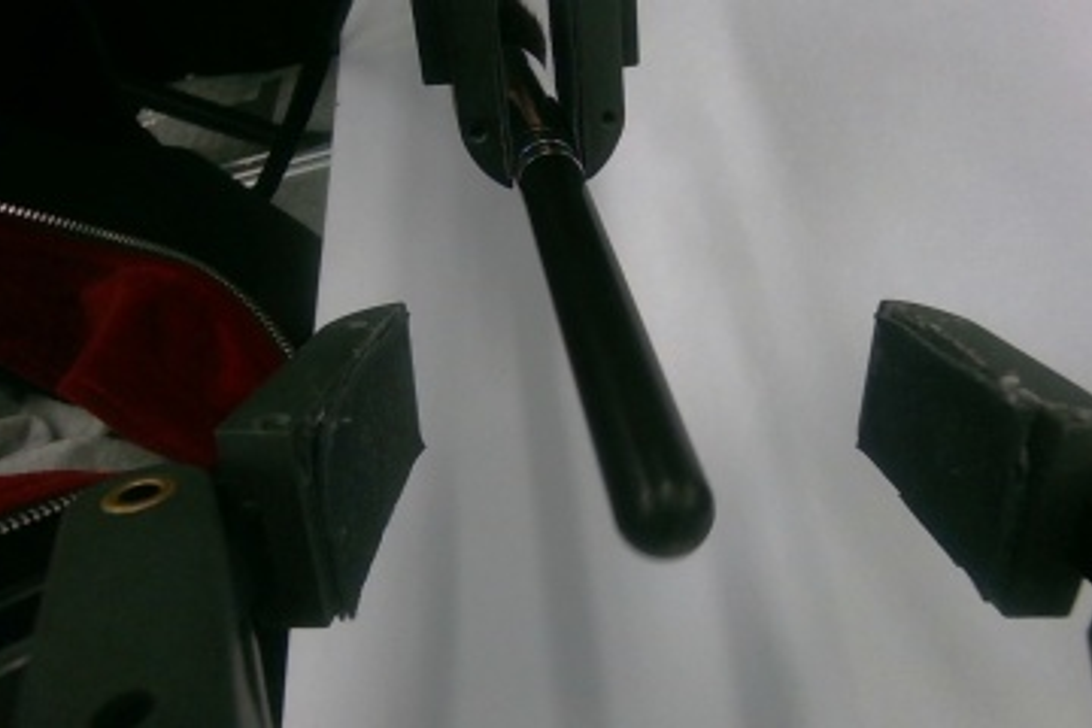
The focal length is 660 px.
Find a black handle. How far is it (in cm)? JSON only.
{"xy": [659, 492], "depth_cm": 7.1}
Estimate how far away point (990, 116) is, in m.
0.22
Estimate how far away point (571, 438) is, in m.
0.20
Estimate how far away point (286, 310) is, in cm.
24.9
